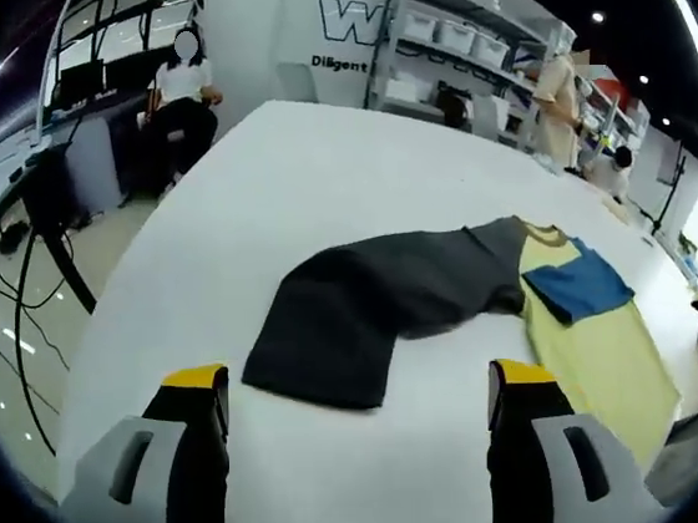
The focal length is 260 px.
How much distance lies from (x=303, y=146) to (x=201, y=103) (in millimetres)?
1461

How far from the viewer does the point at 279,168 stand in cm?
37.7

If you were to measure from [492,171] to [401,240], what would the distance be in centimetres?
48.5

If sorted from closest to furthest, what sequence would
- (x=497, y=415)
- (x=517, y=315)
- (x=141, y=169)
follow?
(x=497, y=415)
(x=517, y=315)
(x=141, y=169)

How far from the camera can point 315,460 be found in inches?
4.74

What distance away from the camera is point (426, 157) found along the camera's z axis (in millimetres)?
539

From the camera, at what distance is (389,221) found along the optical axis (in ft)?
1.026

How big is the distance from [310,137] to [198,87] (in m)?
1.601

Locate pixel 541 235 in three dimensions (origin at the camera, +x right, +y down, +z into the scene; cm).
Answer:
(31.9, -3.9, 35.4)

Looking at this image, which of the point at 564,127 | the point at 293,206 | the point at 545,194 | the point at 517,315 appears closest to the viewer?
the point at 517,315

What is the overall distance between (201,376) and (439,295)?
191 mm

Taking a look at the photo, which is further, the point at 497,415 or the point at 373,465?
the point at 373,465

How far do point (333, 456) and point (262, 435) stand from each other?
0.141ft

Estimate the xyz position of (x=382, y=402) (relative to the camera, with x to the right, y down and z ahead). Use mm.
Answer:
(19, 87, 145)

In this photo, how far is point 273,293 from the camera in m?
0.207

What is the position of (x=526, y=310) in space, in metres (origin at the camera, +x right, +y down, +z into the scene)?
(0.185, 0.054, 0.229)

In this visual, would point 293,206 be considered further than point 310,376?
Yes

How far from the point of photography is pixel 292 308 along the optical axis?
190 millimetres

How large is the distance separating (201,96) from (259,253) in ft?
6.217

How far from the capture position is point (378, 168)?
1.424 feet

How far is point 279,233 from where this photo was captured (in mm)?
264

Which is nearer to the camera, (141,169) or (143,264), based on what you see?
(143,264)

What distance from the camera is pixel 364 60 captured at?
1945 mm
